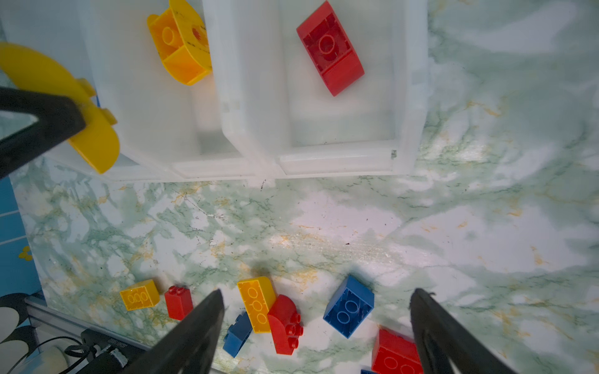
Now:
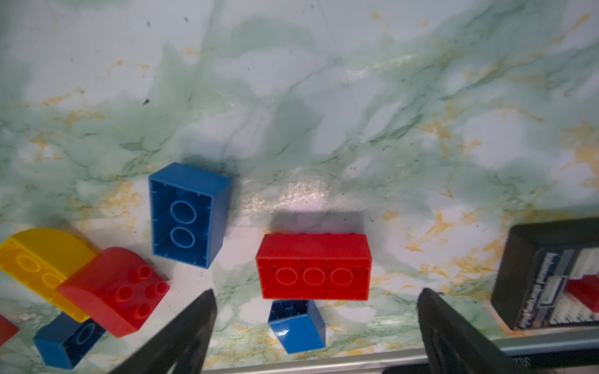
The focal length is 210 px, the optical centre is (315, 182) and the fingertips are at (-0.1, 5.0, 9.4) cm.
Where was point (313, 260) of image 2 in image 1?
[409, 360]
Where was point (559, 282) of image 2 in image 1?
out of view
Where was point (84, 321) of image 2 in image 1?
[257, 332]
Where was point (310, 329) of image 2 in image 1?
out of view
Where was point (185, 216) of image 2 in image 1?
[351, 308]
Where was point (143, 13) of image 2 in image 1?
[367, 215]
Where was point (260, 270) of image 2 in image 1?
[377, 352]
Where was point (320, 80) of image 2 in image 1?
[441, 269]
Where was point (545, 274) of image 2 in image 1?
out of view
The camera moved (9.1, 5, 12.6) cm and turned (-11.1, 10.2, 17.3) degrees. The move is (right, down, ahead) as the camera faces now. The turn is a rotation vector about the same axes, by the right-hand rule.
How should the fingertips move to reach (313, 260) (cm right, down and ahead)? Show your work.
Same point in image 1: (409, 360)
Lens distortion: small
Corrected for the turn = (409, 360) rotated by (11.1, -10.2, -17.3) degrees = (393, 267)
Parallax in x = 393 - 313 = 80 px
Pixels from centre = 393 - 315 = 78 px
Depth = (focal length * move right - pixels from centre * move ahead) / parallax = (210 * 9.1 - 78 * 12.6) / 80 = (1911 - 982.8) / 80 = 928.2 / 80 = 11.6 cm
Right of the camera ~ -0.1 cm
Down from the camera ~ 4.0 cm
From the fingertips = (right, down, depth) - fingertips = (-0.1, 4.0, 11.6) - (-0.1, 5.0, 9.4) = (0.0, -1.0, 2.2) cm
Between the fingers? no
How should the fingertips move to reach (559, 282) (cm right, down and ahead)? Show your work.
Same point in image 1: out of view, so can't triangulate
Depth ~ 12.0 cm
Right of the camera ~ 14.0 cm
Down from the camera ~ 5.4 cm
From the fingertips = (right, down, depth) - fingertips = (14.0, 5.4, 12.0) - (-0.1, 5.0, 9.4) = (14.1, 0.4, 2.6) cm
Between the fingers? no
